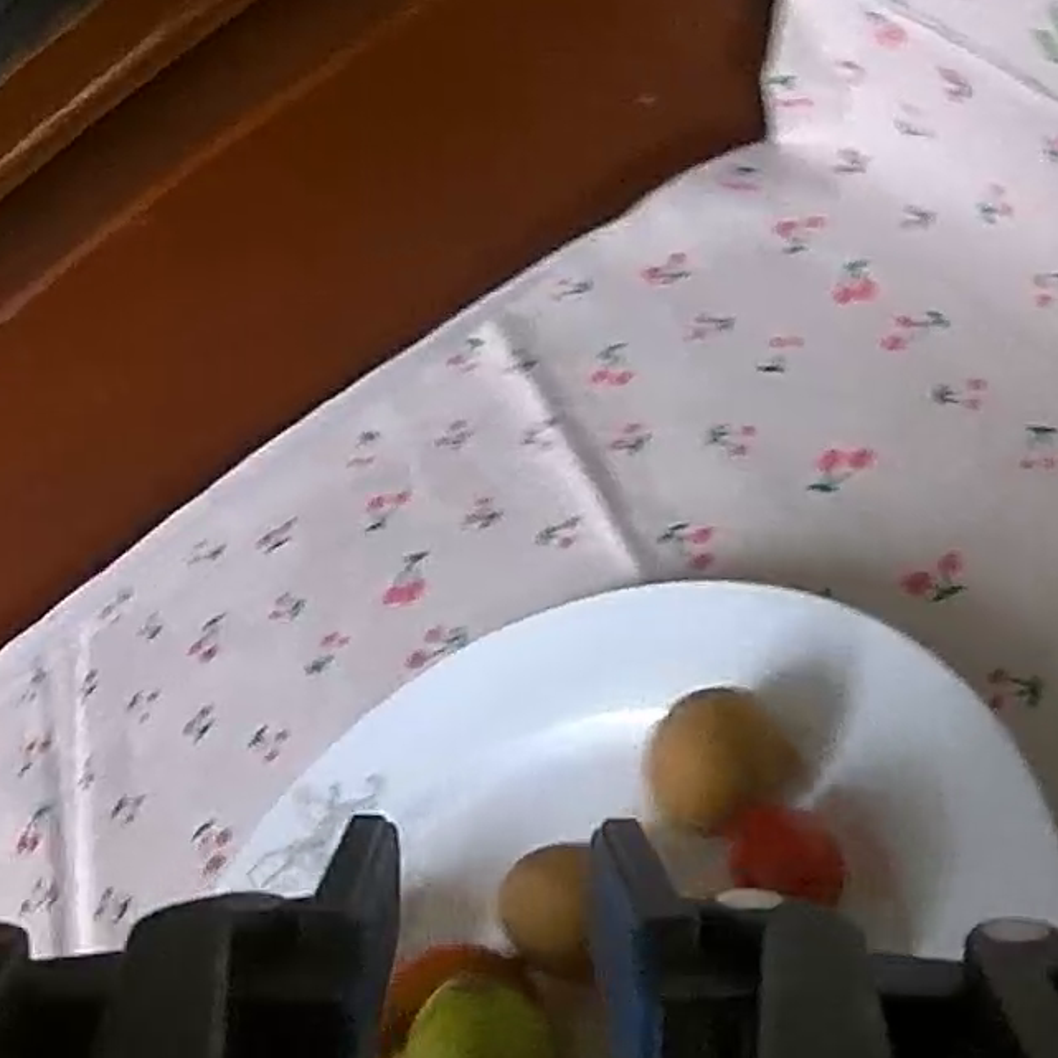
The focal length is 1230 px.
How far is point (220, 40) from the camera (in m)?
0.34
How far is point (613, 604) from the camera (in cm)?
27.9
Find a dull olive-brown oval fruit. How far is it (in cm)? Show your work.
Location: (722, 756)
Opposite edges: (649, 792), (776, 726)
Apparent size = √((776 − 649)² + (792 − 726)²) = 143 px
Actual size ≈ 2.7 cm
Distance = focal length × actual size ÷ apparent size = 1230 × 2.7 ÷ 143 = 23.2 cm
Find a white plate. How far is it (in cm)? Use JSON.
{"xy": [510, 748], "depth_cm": 27.8}
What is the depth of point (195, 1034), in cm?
7.4
